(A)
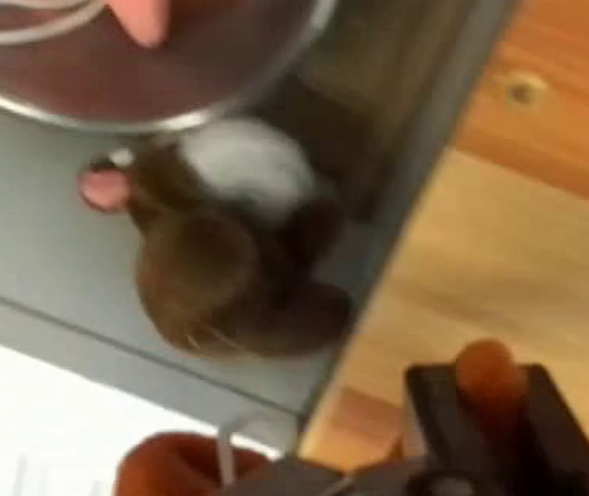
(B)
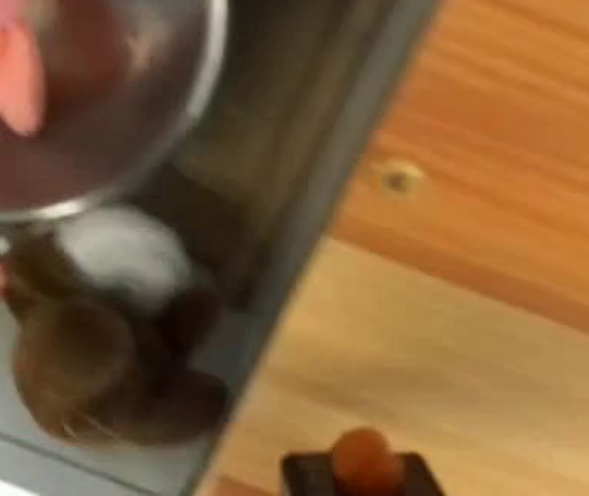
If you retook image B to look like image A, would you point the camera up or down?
down
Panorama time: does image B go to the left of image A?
no
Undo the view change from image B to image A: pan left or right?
right
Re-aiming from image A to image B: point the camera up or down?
up
